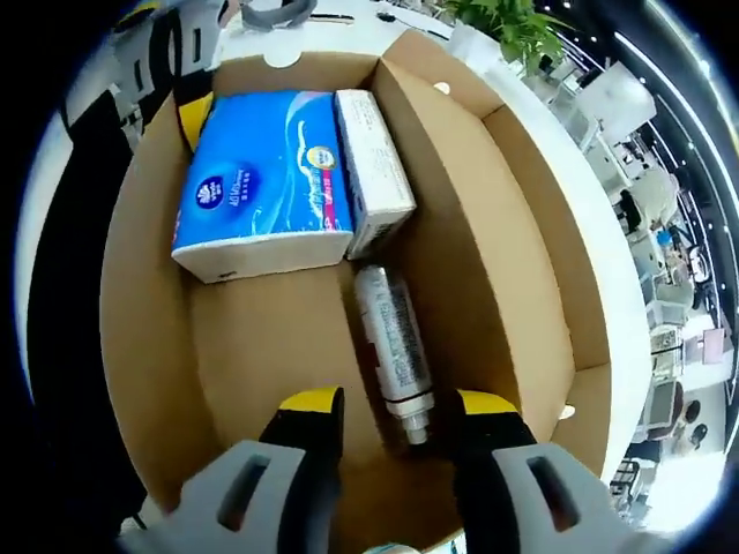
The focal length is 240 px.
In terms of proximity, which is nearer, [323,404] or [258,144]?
[323,404]

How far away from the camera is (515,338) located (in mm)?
94

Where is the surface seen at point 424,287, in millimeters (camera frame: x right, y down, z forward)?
(19, 3, 133)

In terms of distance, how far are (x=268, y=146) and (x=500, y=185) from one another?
0.159m

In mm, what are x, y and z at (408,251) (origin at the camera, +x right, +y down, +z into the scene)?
(11, -18, 142)

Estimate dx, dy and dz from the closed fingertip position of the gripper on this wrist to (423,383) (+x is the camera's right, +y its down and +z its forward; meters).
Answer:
(0.008, 0.004, 0.005)

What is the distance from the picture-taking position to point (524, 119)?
17.34 inches

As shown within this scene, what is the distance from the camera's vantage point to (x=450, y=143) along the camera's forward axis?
12.4 centimetres

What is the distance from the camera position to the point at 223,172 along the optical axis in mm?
96

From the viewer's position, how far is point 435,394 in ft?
0.438

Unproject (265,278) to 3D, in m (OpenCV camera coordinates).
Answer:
(-0.083, -0.002, 0.146)

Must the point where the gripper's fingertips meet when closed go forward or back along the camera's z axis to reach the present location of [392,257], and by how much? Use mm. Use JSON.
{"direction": "forward", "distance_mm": 30}

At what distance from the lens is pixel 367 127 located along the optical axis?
13.1 centimetres

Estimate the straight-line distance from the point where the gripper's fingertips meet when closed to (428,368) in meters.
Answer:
0.015

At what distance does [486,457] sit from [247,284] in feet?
0.518

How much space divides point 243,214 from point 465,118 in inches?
8.03

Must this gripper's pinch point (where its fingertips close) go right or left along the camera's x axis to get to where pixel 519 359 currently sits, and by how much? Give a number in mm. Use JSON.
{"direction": "right", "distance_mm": 45}

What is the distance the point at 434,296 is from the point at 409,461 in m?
0.118

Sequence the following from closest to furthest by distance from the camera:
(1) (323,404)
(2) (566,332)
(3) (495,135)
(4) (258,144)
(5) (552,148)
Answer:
1. (1) (323,404)
2. (4) (258,144)
3. (2) (566,332)
4. (3) (495,135)
5. (5) (552,148)

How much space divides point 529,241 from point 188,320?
246 millimetres

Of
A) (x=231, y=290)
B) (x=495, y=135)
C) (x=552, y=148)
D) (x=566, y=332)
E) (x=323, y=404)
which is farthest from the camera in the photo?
(x=552, y=148)

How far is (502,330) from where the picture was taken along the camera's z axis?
3.59 inches

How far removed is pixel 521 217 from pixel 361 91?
0.515 ft

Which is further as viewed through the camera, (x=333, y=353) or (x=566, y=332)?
(x=566, y=332)

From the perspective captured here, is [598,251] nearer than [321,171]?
No

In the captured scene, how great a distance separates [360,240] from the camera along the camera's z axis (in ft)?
0.464

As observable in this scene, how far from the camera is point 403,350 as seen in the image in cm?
13.4
